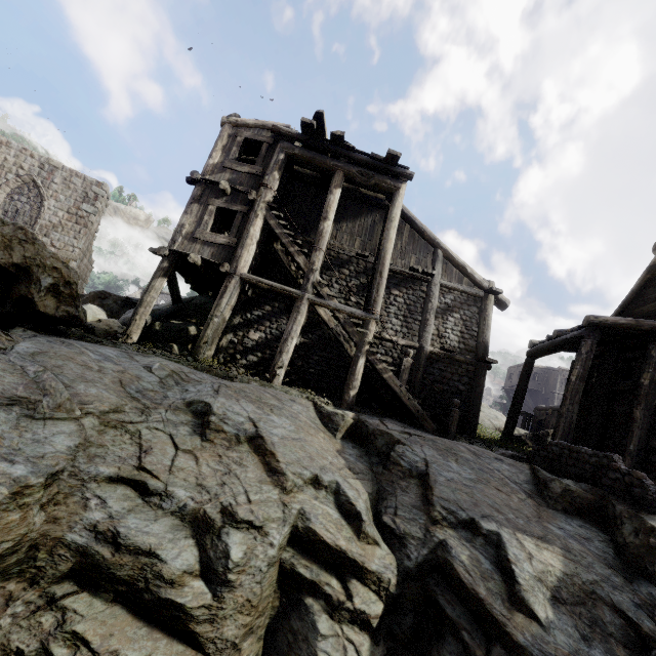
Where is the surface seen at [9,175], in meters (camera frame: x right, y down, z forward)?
(-16.46, -7.87, 16.97)

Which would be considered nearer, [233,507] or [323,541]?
[233,507]

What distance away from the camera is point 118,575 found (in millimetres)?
4098

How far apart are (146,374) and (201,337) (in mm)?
3773

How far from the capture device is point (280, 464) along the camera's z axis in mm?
5801

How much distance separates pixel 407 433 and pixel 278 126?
1091 centimetres

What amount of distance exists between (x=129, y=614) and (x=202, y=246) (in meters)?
9.33

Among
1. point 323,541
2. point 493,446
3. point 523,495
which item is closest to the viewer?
point 323,541

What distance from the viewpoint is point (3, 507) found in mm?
3623

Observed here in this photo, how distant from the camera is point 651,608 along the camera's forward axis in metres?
5.06

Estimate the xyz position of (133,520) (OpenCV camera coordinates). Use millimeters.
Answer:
(-2598, 2570, 4387)

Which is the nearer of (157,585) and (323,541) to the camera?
(157,585)

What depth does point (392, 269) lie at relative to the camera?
44.2 feet

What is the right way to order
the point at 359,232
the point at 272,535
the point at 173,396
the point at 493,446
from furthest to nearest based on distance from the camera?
the point at 359,232 → the point at 493,446 → the point at 173,396 → the point at 272,535

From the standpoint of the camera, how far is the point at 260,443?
610 centimetres

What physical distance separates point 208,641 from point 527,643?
14.4 ft

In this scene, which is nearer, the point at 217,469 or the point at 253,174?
the point at 217,469

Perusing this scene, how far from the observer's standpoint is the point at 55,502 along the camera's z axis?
414 cm

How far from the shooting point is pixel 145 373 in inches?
248

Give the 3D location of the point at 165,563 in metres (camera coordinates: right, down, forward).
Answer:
(-2.10, 3.03, 4.23)

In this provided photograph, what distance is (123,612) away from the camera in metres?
4.13

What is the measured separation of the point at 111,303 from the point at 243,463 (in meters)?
16.2

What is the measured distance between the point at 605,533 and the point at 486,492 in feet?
7.17
